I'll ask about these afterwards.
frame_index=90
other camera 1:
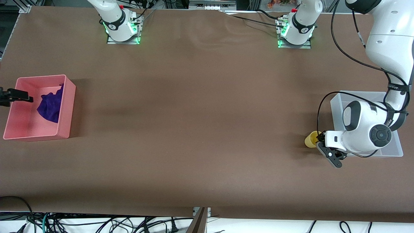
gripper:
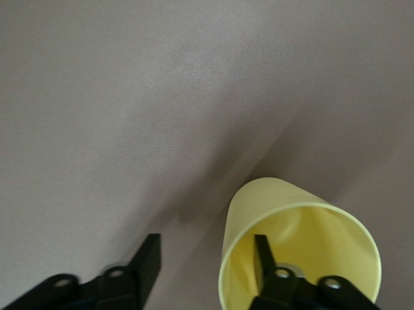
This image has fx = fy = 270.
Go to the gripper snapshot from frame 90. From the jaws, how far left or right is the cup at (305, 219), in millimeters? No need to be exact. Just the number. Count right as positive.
+71

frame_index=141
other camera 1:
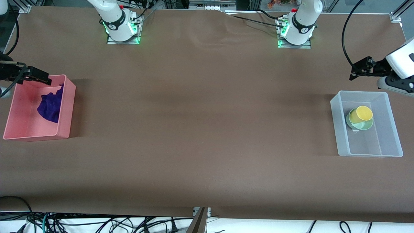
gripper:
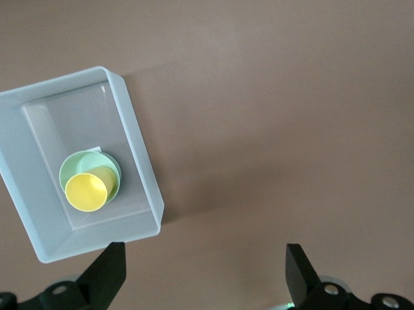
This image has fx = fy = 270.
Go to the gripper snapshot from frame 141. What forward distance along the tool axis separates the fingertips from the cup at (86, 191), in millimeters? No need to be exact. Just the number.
331

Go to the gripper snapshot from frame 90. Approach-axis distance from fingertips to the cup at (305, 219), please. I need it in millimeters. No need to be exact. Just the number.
38

